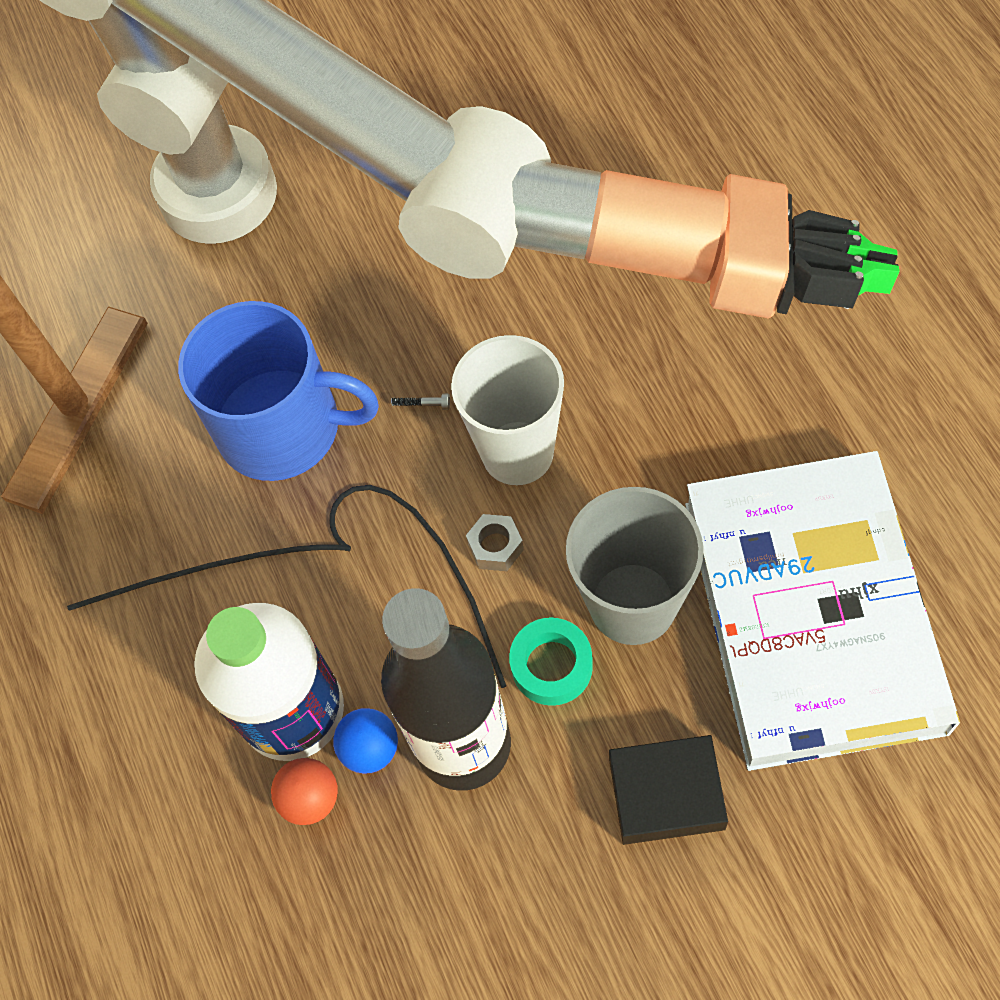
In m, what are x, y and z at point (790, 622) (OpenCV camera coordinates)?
(0.177, 0.075, 0.856)

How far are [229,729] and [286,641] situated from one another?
13.4 cm

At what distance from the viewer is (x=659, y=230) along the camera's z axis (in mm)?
801

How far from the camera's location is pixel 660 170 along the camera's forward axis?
1.040m

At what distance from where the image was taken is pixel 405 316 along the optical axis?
3.294 ft

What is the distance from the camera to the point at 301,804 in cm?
82.7

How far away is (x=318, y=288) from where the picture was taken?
3.346 feet

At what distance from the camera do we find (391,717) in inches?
34.74

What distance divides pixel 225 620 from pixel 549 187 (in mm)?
304

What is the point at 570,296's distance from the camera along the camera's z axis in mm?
1000

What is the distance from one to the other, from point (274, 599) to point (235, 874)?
0.177 meters

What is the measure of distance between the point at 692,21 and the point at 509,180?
382 mm

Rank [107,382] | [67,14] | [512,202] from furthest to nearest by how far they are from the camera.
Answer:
[107,382], [67,14], [512,202]

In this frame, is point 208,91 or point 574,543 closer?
point 574,543

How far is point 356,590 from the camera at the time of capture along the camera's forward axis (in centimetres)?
92.0

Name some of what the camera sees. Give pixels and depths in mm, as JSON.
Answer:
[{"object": "bottle", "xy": [269, 680], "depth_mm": 775}]

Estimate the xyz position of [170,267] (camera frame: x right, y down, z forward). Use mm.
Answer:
(-244, -172, 1037)

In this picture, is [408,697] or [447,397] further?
[447,397]
